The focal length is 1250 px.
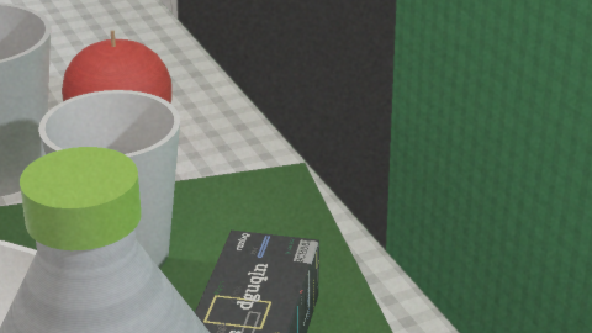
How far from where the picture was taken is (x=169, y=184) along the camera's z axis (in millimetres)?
640

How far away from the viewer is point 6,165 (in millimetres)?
717

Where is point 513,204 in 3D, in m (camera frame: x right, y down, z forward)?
(0.195, 0.034, 1.108)

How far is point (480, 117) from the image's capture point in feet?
3.70

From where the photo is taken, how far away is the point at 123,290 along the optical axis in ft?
1.10

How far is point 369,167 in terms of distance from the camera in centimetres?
208.6

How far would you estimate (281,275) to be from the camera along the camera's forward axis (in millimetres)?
601

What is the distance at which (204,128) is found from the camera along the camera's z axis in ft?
2.60

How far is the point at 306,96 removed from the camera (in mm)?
2292

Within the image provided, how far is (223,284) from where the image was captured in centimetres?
59.6
